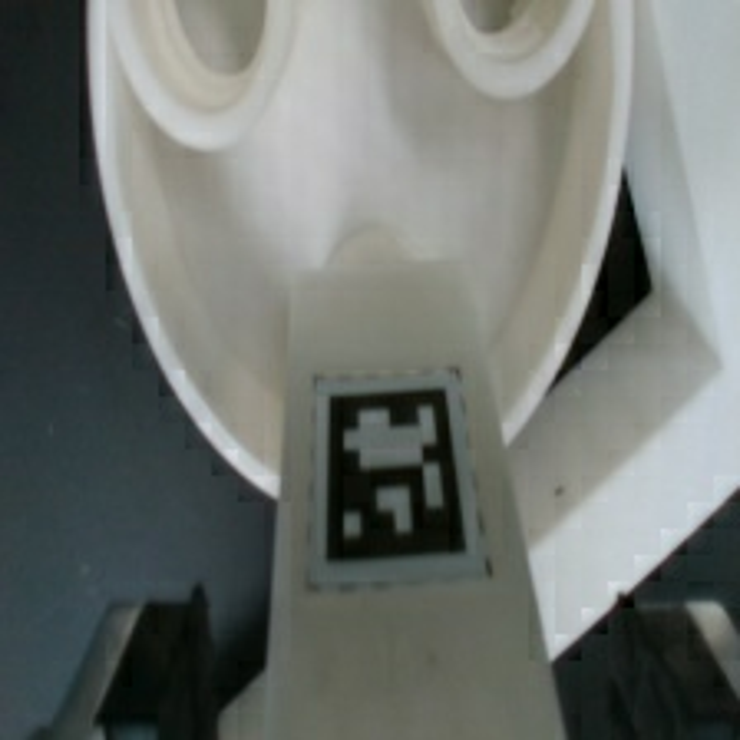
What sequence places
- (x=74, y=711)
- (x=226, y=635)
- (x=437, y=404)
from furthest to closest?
(x=226, y=635) > (x=437, y=404) > (x=74, y=711)

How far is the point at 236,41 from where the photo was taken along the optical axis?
0.117 meters

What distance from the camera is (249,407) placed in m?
0.122

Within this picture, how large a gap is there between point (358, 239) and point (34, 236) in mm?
81

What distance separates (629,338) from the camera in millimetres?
140

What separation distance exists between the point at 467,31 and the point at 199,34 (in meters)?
0.058

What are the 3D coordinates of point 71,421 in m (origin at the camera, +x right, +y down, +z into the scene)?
(-0.083, 0.009, 0.142)

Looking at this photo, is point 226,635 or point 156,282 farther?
point 226,635

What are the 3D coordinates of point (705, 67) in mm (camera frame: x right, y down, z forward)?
(64, -32, 101)

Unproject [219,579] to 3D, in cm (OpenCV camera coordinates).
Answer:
(-4.7, 3.6, 15.6)

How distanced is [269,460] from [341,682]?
5.5 cm

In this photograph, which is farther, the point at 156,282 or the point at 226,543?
the point at 226,543

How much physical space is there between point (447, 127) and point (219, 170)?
0.053 metres

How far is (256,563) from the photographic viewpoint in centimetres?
15.6

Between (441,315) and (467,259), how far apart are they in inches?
1.26

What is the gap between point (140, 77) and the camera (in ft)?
0.313

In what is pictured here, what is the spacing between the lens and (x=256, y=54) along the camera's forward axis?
11.8cm

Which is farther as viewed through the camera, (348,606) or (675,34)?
(675,34)

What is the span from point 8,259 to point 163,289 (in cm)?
5.3

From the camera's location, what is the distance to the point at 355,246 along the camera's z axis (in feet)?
0.409

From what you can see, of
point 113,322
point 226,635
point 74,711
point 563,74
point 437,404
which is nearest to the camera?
point 74,711

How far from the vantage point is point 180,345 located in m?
0.110

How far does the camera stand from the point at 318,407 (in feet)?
0.293
